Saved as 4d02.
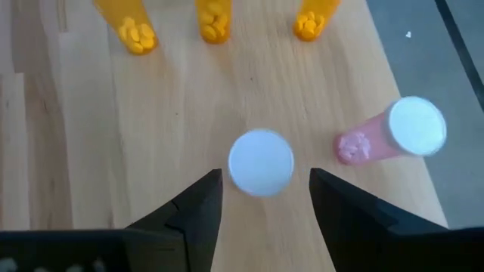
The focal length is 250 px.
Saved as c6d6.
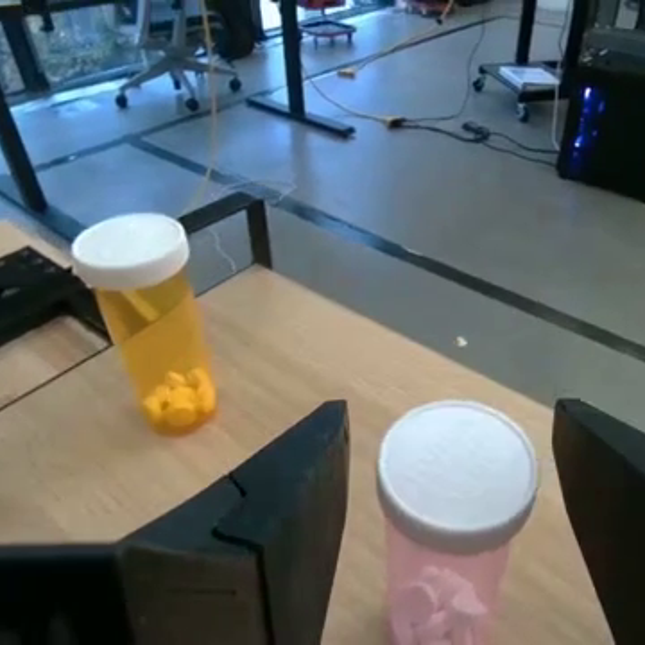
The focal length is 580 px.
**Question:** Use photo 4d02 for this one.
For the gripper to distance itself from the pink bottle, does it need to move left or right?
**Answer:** Left.

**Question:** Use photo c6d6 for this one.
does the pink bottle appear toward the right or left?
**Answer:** Right.

